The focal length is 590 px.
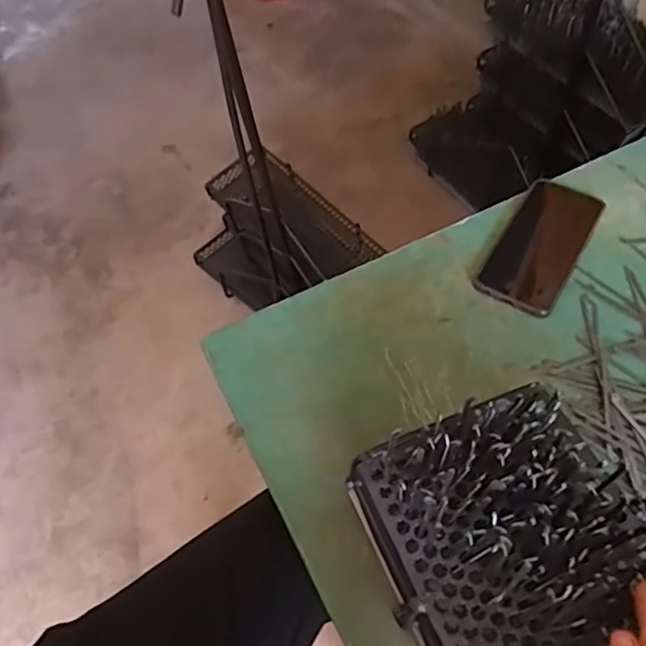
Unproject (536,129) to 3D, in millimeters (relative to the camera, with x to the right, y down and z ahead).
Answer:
(489, -444, 1357)

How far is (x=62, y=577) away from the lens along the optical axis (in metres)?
1.03

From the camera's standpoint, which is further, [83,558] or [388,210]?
[388,210]

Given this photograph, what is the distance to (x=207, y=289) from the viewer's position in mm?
1329

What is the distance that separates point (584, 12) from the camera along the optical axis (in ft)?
3.86

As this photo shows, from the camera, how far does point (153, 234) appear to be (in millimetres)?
1497

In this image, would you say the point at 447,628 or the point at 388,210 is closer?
the point at 447,628

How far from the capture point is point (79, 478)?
3.706ft

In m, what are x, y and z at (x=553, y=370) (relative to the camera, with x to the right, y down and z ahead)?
(0.200, 0.041, 0.513)

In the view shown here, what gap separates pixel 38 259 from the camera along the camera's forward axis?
144.6 cm

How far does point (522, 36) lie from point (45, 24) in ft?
5.69

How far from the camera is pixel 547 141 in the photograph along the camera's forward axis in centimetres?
135.9

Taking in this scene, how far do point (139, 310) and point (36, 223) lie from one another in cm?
44.7

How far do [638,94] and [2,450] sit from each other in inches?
56.70

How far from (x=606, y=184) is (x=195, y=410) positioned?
0.86m

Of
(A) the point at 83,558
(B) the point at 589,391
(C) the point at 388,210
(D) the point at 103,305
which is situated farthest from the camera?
(C) the point at 388,210

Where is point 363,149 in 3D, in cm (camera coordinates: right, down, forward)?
(11.3, -48.0, 164.5)

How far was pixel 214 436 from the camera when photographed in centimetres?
116.6

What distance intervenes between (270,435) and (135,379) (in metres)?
0.83

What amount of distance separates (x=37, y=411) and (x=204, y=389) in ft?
1.15

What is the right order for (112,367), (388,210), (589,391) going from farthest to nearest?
(388,210)
(112,367)
(589,391)

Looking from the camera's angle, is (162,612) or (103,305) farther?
(103,305)

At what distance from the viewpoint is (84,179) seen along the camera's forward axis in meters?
1.62
